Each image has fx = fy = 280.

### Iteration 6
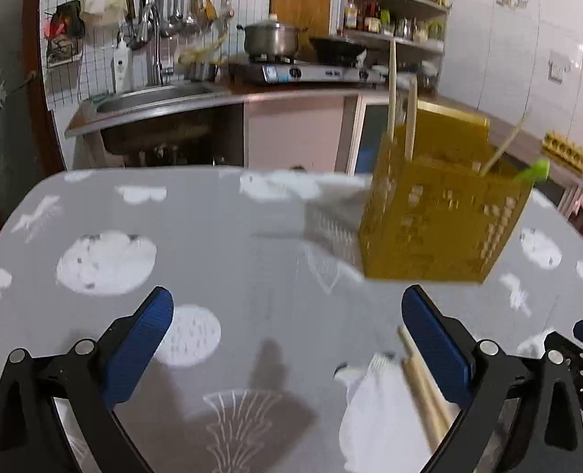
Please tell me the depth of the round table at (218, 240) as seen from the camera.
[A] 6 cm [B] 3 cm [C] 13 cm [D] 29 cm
D

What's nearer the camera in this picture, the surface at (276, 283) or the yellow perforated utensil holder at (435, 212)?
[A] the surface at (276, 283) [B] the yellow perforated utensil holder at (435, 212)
B

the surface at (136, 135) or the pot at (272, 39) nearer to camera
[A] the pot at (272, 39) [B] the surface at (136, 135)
B

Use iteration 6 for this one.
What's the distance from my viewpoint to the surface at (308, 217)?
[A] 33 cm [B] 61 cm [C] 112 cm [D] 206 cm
A

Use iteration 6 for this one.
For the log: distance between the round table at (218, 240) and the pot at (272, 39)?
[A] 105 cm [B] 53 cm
A


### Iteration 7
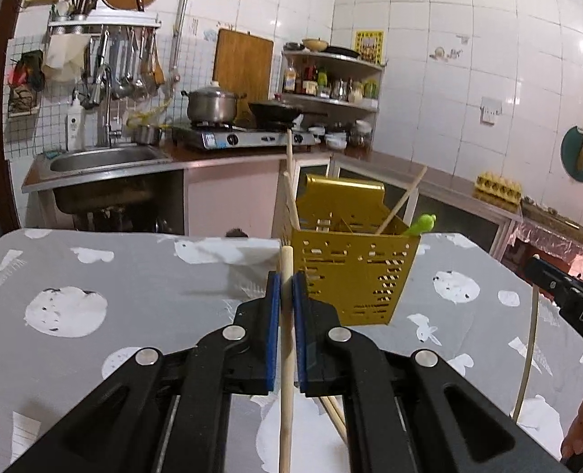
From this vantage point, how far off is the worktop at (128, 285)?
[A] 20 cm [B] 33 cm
B

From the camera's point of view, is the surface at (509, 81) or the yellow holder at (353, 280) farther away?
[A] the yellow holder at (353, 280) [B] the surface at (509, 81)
B

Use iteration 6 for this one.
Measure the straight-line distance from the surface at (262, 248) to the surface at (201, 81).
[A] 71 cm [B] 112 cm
B

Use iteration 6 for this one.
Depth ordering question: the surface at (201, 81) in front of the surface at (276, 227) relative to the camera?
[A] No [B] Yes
A

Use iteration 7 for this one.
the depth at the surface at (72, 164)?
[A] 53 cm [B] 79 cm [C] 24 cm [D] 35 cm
B

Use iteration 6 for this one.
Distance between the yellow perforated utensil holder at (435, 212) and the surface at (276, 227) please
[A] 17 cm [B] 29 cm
A

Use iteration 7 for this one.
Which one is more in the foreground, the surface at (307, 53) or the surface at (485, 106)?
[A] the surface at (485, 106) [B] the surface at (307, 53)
A

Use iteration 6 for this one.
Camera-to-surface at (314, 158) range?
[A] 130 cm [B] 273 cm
A

